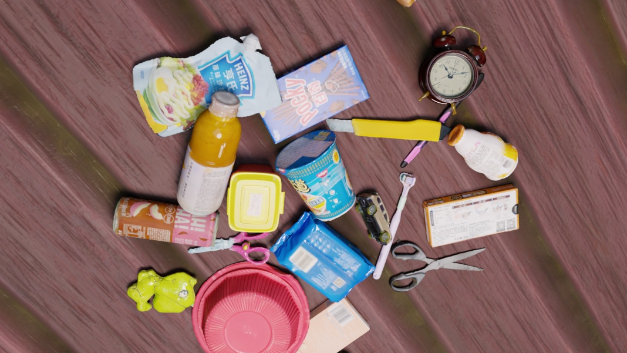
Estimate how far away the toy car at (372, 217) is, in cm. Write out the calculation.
Edge pixels: (362, 192), (387, 243)
True size ~ 9.1 cm
Size in the image = sqrt((387 - 362)**2 + (243 - 192)**2) = 57 px
Focal length ~ 540 px
Depth = focal length * true size / size in the image = 540 * 9.1 / 57 = 86.2 cm
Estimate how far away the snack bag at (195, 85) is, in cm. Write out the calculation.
Edge pixels: (140, 105), (272, 66)
True size ~ 19.1 cm
Size in the image = sqrt((272 - 140)**2 + (105 - 66)**2) = 138 px
Depth = focal length * true size / size in the image = 540 * 19.1 / 138 = 74.7 cm
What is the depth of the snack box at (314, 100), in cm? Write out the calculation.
Edge pixels: (262, 118), (358, 71)
True size ~ 15.7 cm
Size in the image = sqrt((358 - 262)**2 + (118 - 71)**2) = 107 px
Depth = focal length * true size / size in the image = 540 * 15.7 / 107 = 79.2 cm
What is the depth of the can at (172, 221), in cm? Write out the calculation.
Edge pixels: (113, 215), (217, 229)
True size ~ 15.6 cm
Size in the image = sqrt((217 - 113)**2 + (229 - 215)**2) = 105 px
Depth = focal length * true size / size in the image = 540 * 15.6 / 105 = 80.2 cm
